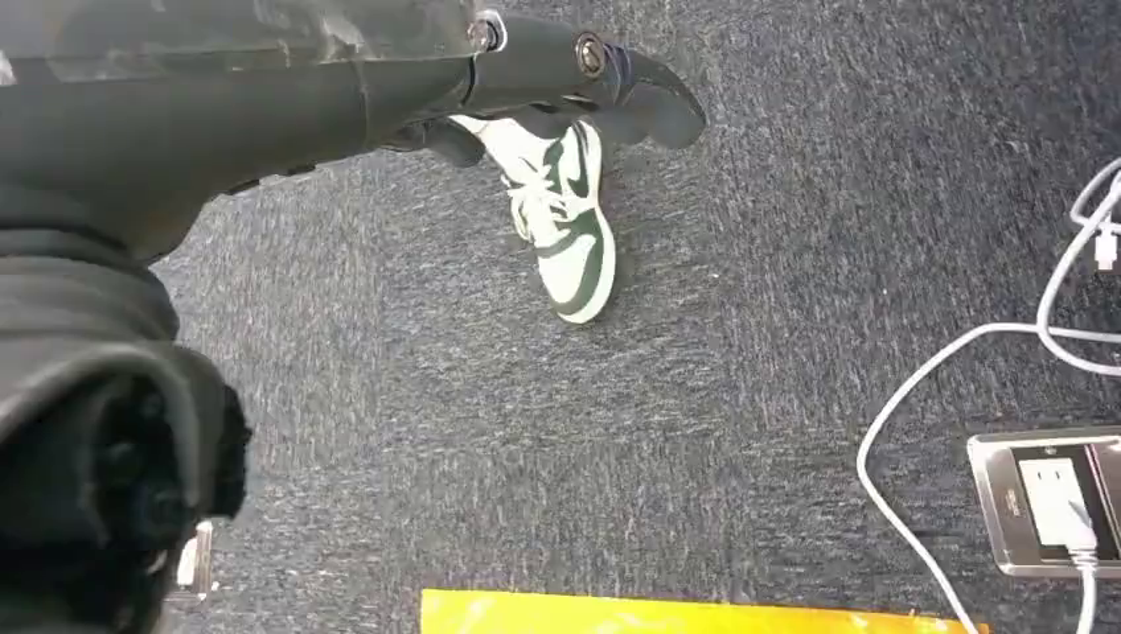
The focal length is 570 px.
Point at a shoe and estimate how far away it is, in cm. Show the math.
Pixel: (569, 225)
Opposite edges: (513, 224), (602, 177)
Span in pixels = sqrt((602 - 513)^2 + (224 - 177)^2) = 101 px
Real span ≈ 11.1 cm
Distance from the camera = focal length * real span / span in pixels = 570 * 11.1 / 101 = 62.6 cm
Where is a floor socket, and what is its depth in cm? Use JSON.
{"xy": [1046, 495], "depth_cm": 41.4}
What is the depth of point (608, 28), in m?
0.683
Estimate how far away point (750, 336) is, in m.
0.540
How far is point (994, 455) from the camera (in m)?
0.434
